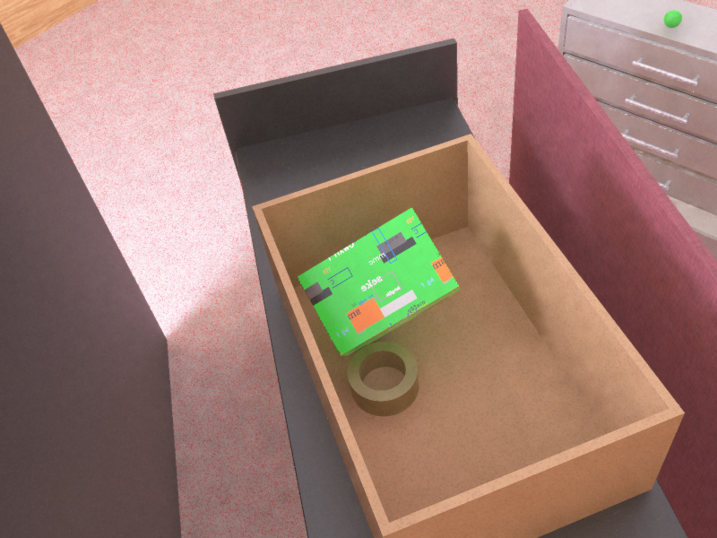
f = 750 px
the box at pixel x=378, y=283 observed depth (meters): 1.19
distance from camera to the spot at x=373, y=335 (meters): 1.18
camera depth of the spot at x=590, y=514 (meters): 1.07
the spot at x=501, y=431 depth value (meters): 1.17
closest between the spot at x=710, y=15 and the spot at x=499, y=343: spot at x=499, y=343
